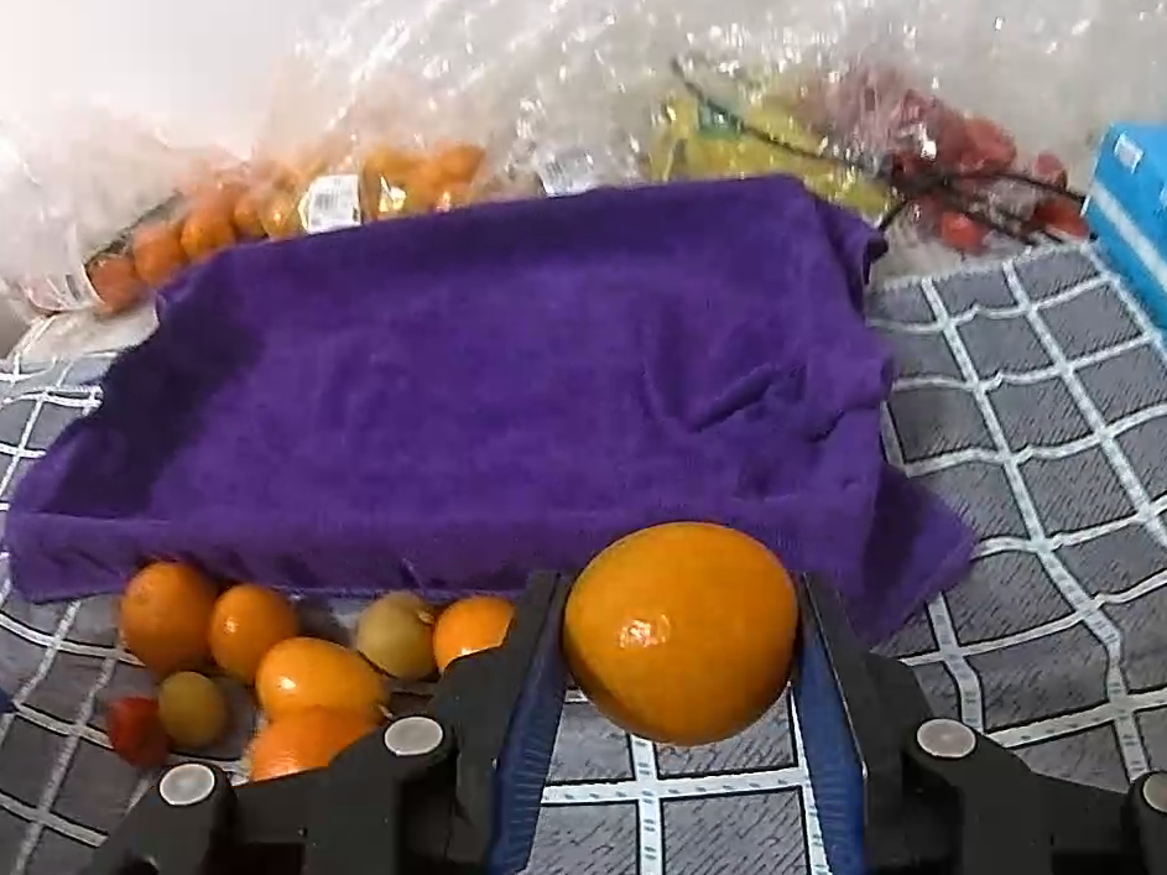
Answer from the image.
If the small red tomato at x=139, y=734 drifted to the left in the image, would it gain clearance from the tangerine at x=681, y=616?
yes

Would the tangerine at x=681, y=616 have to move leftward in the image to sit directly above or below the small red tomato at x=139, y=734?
yes

